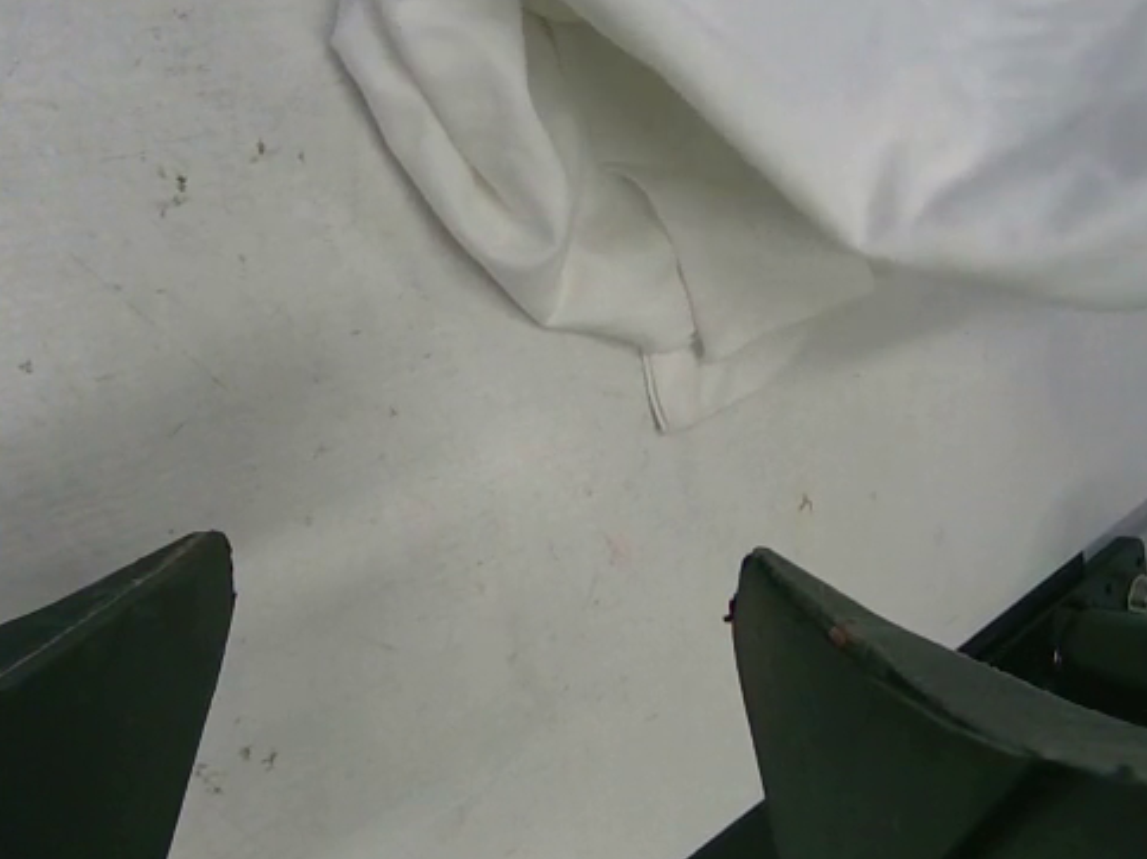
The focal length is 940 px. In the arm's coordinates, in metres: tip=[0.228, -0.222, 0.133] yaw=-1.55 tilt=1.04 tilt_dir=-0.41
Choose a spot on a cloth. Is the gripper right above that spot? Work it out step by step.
Cloth: at (623, 157)
Spot straight below the gripper: (236, 521)
Offset right in the picture ≈ 0.116 m
Offset up in the picture ≈ 0.116 m
Picture right, in the arm's axes = (cos(yaw), sin(yaw)) = (cos(-1.55), sin(-1.55)) = (0.021, -1.000)
Picture up, in the arm's axes = (-sin(yaw), cos(yaw)) = (1.000, 0.021)
Move = offset right × picture right + offset up × picture up = 0.116 × (0.021, -1.000) + 0.116 × (1.000, 0.021) = (0.118, -0.114) m
Goal = tip + move = (0.228, -0.222) + (0.118, -0.114) = (0.346, -0.336) m
Length of the move = √(0.118² + (-0.114)²) = 0.164 m
Lined up (within 0.02 m)? 0.164 ≥ 0.02, so no
